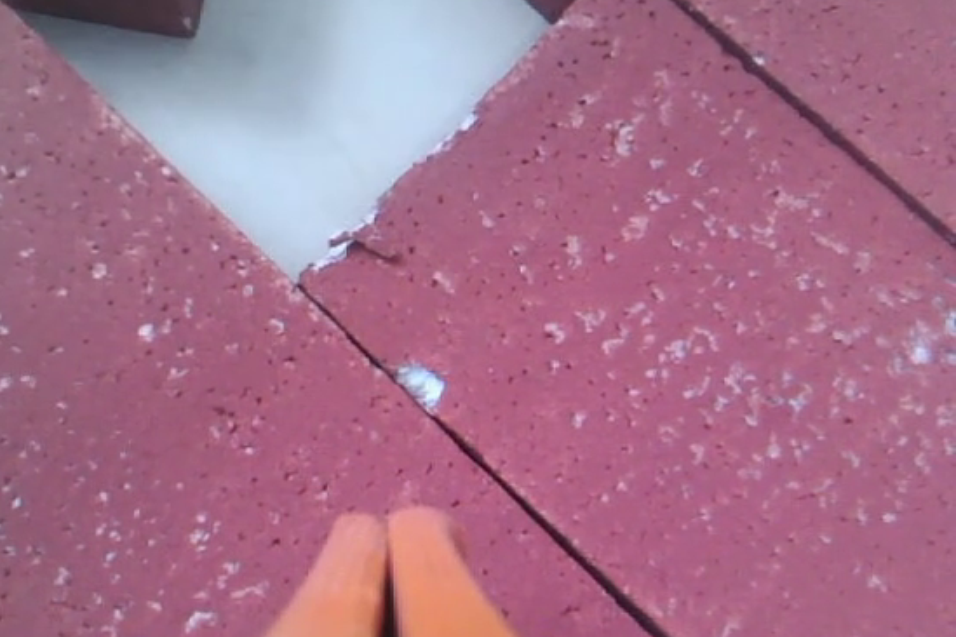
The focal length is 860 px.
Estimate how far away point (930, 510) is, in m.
0.201
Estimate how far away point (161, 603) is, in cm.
19.1
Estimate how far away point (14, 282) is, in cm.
20.3
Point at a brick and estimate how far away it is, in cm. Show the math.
Location: (683, 322)
Opposite edges: (595, 566), (920, 223)
Apparent size = sqrt((920 - 595)**2 + (566 - 223)**2) = 473 px
Physical size ~ 11.7 cm
Depth = focal length * physical size / apparent size = 860 * 11.7 / 473 = 21.3 cm
